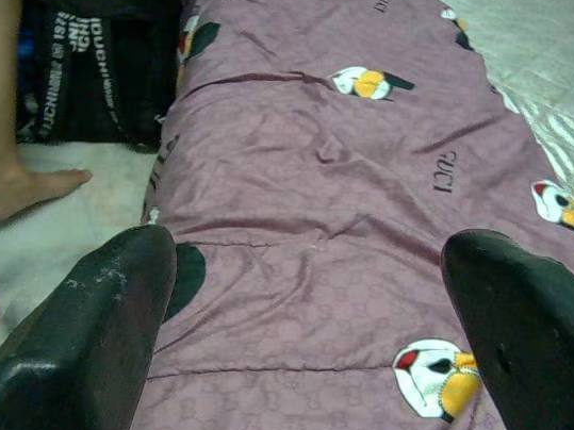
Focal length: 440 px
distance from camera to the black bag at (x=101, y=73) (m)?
0.952 meters
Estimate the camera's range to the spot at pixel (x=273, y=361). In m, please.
0.350 meters
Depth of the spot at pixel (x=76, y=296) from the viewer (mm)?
63 millimeters
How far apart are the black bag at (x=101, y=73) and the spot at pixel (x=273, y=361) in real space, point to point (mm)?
839 millimeters
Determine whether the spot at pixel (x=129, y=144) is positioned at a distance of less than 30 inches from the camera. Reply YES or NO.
NO
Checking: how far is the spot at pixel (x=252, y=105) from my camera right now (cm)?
58.8 centimeters
